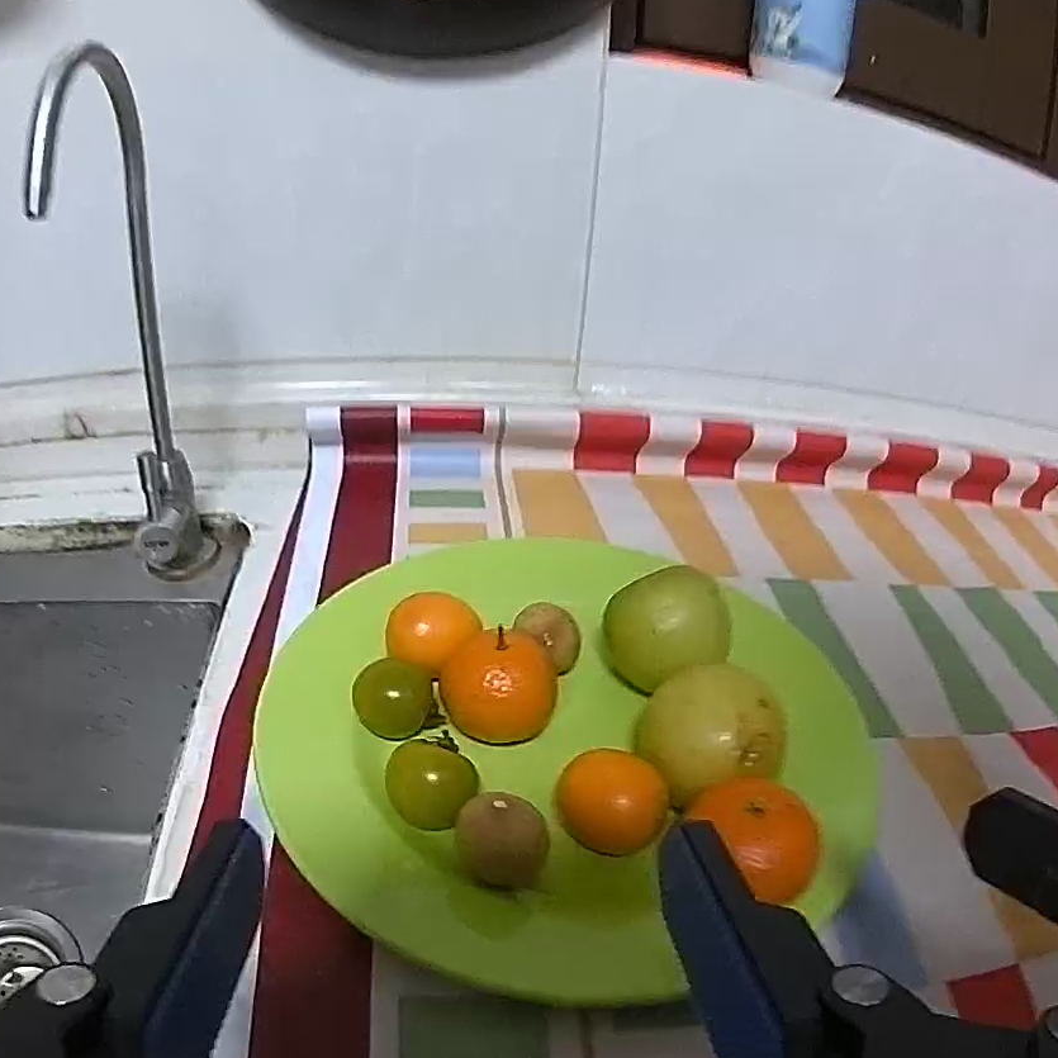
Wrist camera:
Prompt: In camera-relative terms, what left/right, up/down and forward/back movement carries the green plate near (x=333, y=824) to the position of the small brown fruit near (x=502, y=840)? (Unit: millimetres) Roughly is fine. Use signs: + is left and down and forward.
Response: -50, +1, -14

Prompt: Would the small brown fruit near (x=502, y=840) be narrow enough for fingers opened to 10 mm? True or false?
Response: false

